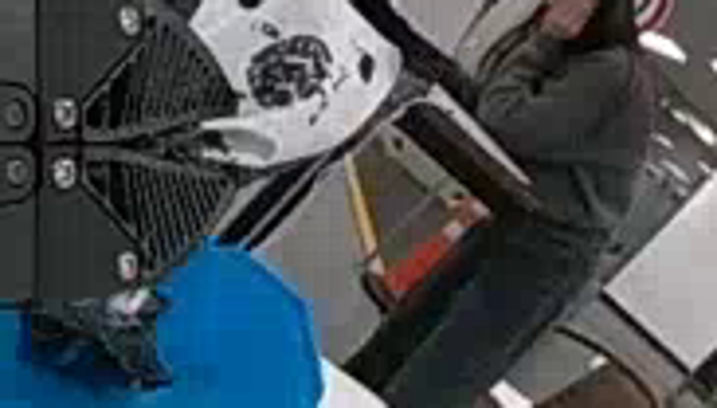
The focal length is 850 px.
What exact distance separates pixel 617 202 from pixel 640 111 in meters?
0.179

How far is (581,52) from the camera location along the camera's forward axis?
5.334ft

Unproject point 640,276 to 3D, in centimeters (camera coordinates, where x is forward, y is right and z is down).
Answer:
(687.4, 234.8, 61.1)

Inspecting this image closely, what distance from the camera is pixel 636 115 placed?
1.554m

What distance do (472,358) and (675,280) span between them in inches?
223.36

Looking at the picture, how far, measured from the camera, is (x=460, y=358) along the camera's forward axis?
1686 mm

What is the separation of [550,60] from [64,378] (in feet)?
4.261

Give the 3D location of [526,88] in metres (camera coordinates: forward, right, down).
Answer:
(1.632, 0.332, -0.226)

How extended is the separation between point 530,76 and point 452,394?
64.8cm

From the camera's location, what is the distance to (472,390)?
67.69 inches

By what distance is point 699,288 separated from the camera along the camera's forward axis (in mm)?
6770

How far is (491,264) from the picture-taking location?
1.641 metres

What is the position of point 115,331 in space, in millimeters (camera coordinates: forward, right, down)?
(505, -131, 69)

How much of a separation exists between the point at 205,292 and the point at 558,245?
107.3 cm

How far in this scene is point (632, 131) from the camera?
1.558m

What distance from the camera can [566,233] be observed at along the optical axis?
1.577 m

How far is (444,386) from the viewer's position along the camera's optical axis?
5.592ft
